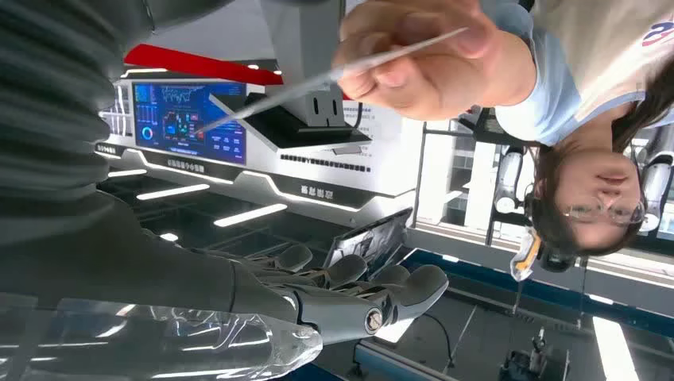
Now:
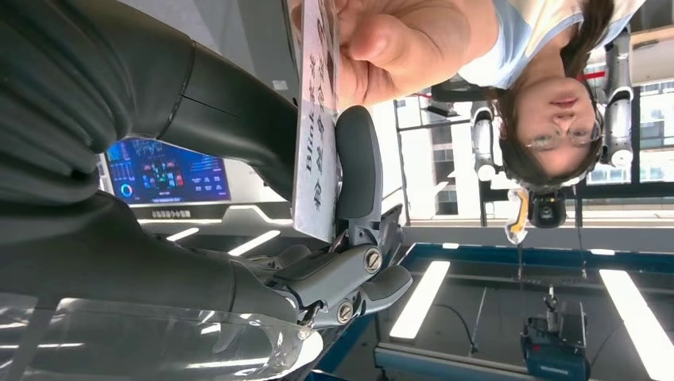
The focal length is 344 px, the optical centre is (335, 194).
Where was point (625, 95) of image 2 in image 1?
[667, 160]
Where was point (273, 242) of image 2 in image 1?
[279, 214]
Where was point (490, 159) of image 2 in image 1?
[513, 193]
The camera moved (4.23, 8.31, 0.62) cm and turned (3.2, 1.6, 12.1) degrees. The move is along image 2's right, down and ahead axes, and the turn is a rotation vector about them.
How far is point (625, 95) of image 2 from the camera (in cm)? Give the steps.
In image 1: (667, 160)
Lens distortion: small
With the camera's turn undone = (667, 160) rotated by (-3.2, -1.6, -12.1) degrees = (634, 114)
Disparity in y = 114 - 95 = 19 px
Pixels from centre = 114 - 194 = -80 px
Depth = (focal length × move down - pixels from centre × move ahead) / disparity = (344 × 8.31 - (-80) × 0.62) / 19 = (2858.64 - (-49.6)) / 19 = 2908.24 / 19 = 153.1 cm
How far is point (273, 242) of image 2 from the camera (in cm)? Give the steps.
In image 1: (279, 214)
Lens distortion: small
With the camera's turn undone = (279, 214) rotated by (-3.2, -1.6, -12.1) degrees = (276, 246)
Disparity in y = 246 - 242 = 4 px, too small to triangulate
Estimated depth ≈ 619.6 cm
